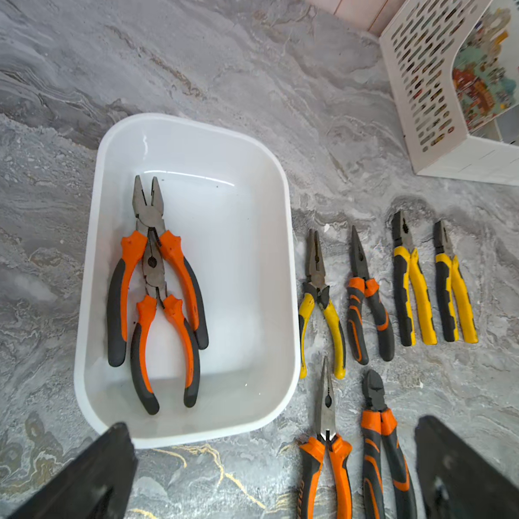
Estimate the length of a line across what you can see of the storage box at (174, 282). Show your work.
Real size ≈ 16.3 cm
Edges: (83, 275), (296, 293)
Size in pixels = sqrt((296 - 83)^2 + (293 - 275)^2) = 214 px
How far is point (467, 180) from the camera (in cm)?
52.0
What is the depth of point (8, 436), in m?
0.212
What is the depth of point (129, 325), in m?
0.261
